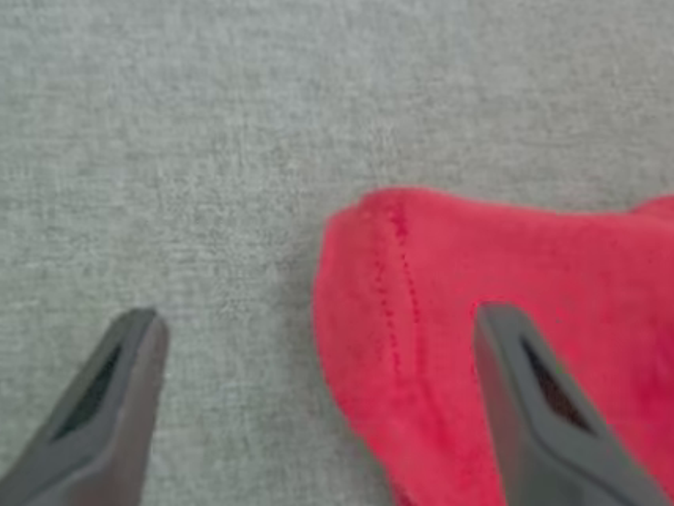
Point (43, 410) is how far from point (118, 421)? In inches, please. 1.9 in
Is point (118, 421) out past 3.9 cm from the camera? yes
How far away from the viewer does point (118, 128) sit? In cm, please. 14.3 cm
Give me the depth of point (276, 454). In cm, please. 13.3 cm
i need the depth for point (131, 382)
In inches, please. 3.5 in
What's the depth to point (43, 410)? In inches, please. 4.8 in
